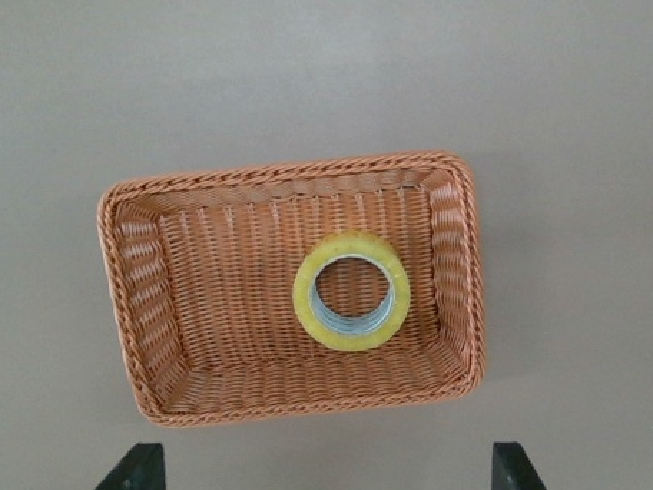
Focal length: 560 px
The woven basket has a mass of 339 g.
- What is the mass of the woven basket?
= 339 g
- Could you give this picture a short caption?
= Tape roll in a woven basket
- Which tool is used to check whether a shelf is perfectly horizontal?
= A spirit level
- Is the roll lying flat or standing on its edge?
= It is lying flat on its side, with its open centre facing up.
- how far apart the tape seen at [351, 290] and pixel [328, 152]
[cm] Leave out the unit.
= 14.3
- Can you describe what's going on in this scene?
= A rectangular woven brown basket sits on a plain grey surface, seen from above. Inside it is a single roll of yellowish tape, a little right of the middle. Two dark gripper tips poke in at the bottom edge of the view.
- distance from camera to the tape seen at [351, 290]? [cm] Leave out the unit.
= 57.9
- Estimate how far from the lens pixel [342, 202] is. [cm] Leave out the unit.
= 55.9
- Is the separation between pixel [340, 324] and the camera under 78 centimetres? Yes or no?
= yes
